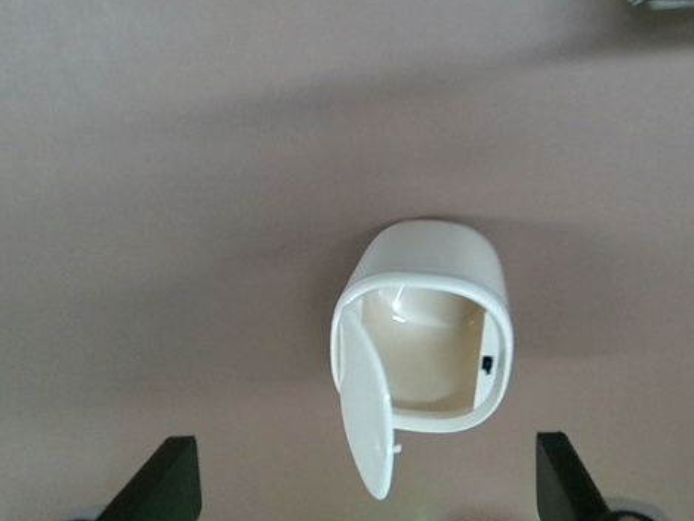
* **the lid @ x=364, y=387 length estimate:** 5.0 in
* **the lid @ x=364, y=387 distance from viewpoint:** 16.8 in
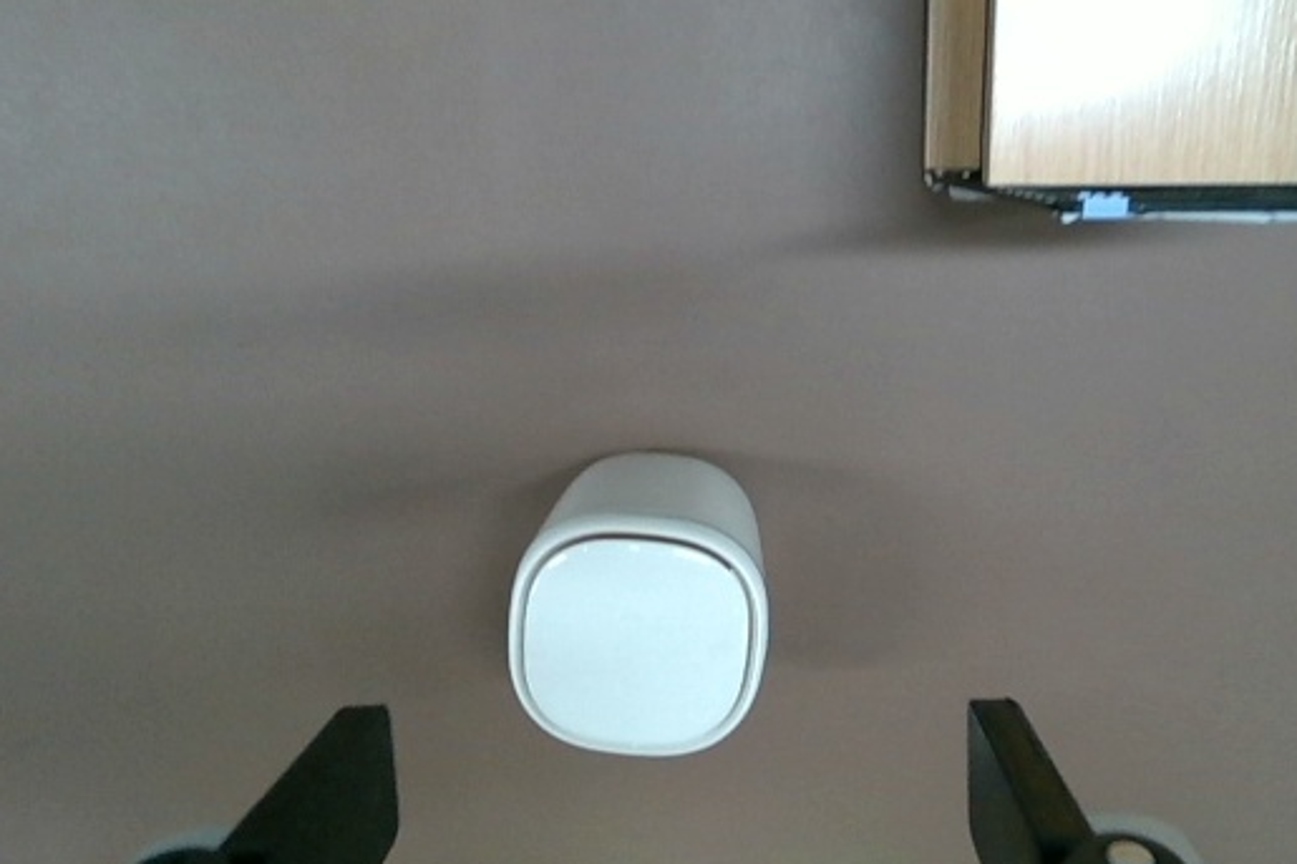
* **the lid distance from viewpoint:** 19.6 in
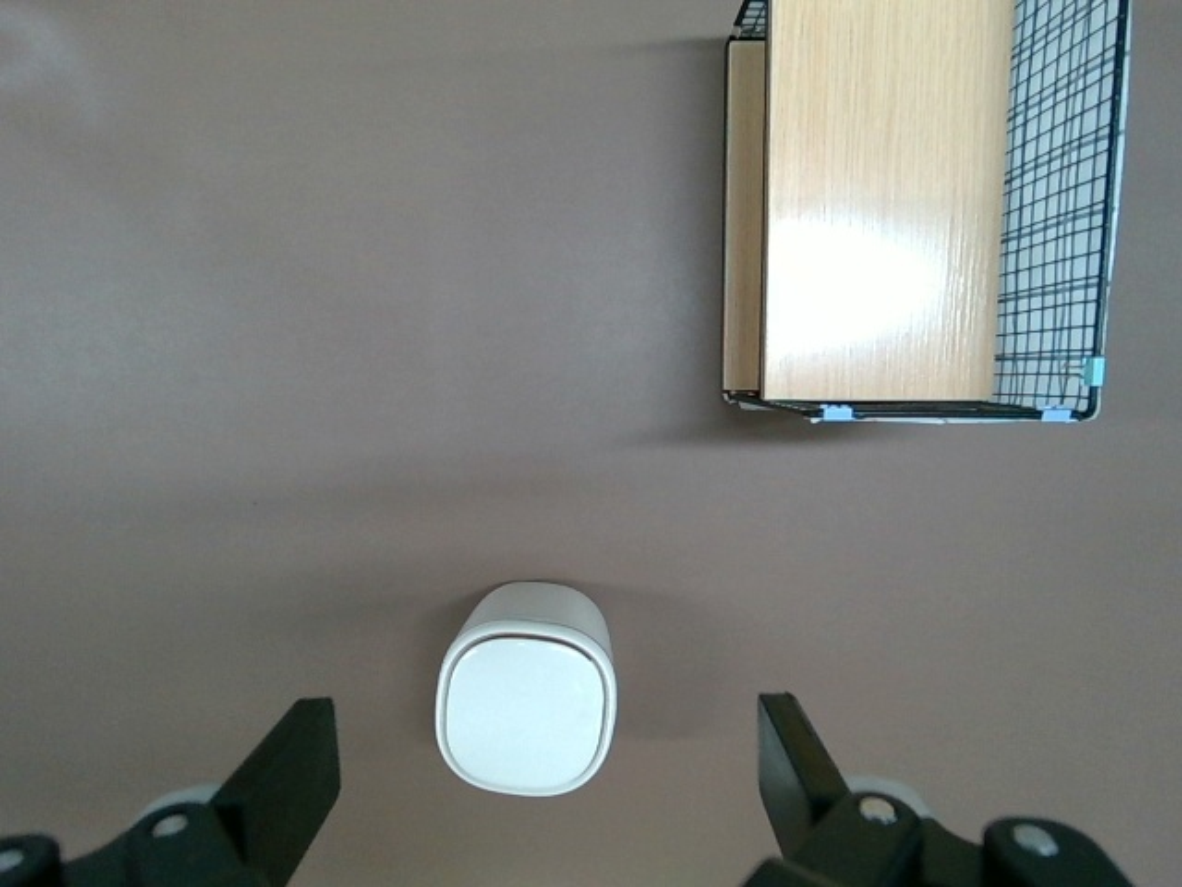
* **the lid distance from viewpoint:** 20.6 in
